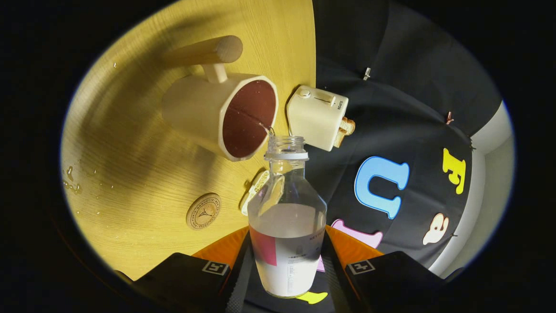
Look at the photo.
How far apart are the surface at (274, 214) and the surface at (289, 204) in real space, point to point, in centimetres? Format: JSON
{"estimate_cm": 1.2}
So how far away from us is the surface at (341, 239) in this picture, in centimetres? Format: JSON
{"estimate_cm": 9.9}
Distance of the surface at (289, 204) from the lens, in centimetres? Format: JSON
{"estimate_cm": 9.7}
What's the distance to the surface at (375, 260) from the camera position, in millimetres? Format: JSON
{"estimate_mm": 58}
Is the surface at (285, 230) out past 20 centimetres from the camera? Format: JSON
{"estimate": false}
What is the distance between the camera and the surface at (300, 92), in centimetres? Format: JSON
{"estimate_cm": 40.3}
